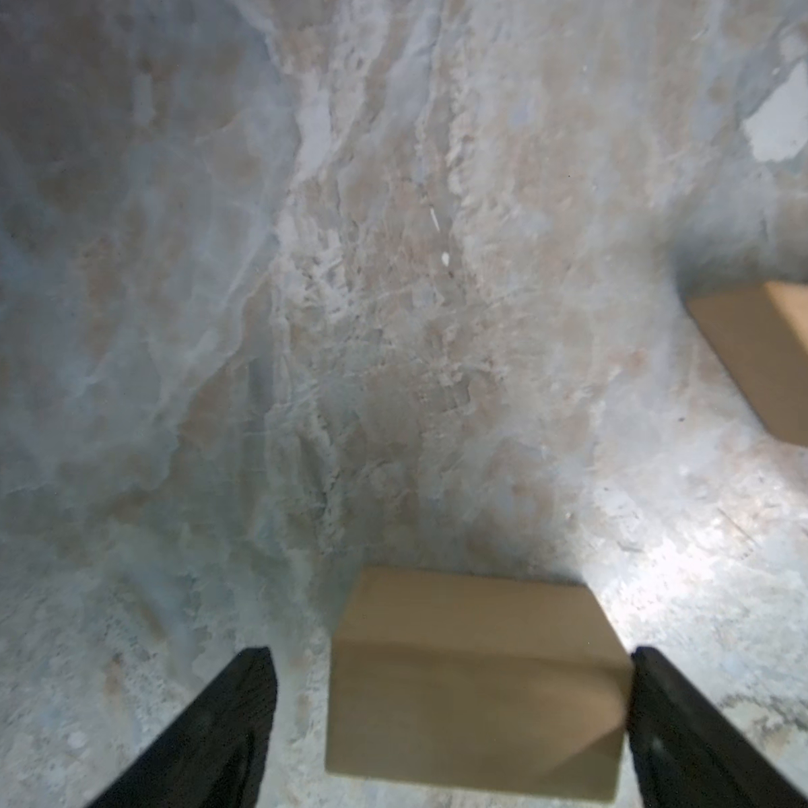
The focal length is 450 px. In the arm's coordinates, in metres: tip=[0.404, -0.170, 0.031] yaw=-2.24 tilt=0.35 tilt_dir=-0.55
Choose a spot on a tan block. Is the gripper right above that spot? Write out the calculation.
Tan block: pixel (482, 671)
Going straight down, the gripper lands at: (445, 668)
Gap right in the picture ≈ 0.008 m
Gap up in the picture ≈ 0.005 m
Picture right, in the arm's axes = (cos(yaw), sin(yaw)) = (cos(-2.24), sin(-2.24)) = (-0.620, -0.784)
Picture up, in the arm's axes = (-sin(yaw), cos(yaw)) = (0.784, -0.620)
Move = gap right × picture right + gap up × picture up = 0.008 × (-0.620, -0.784) + 0.005 × (0.784, -0.620) = (-0.001, -0.009) m
Goal = tip + move = (0.404, -0.170) + (-0.001, -0.009) = (0.403, -0.179) m
Distance to move = √((-0.001)² + (-0.009)²) = 0.009 m
Lined up (within 0.02 m)? 0.009 < 0.02, so yes
